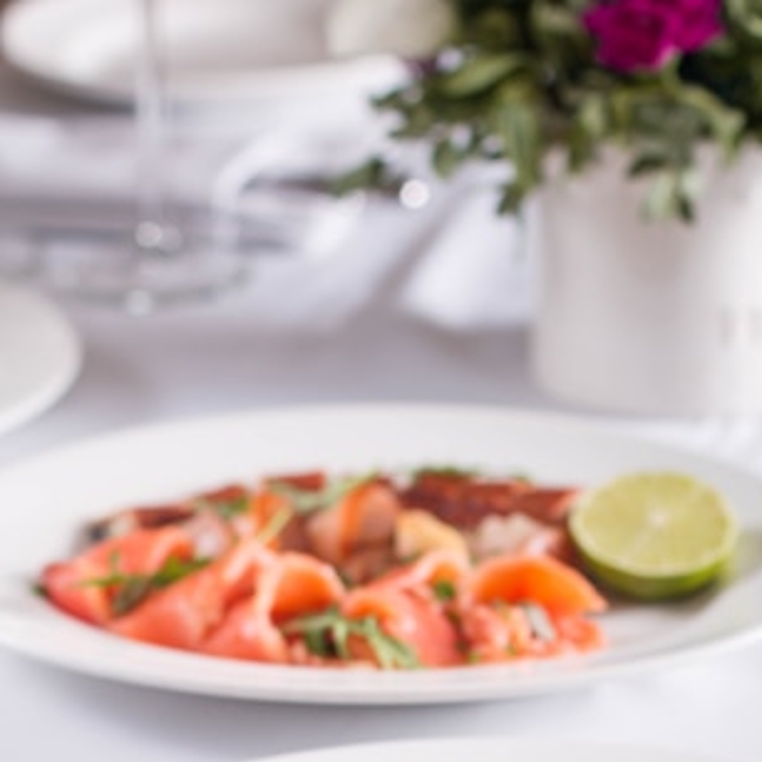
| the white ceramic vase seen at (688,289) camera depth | 1335 mm |
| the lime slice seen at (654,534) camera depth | 1166 mm |
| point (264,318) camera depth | 1512 mm |
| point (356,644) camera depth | 1079 mm |
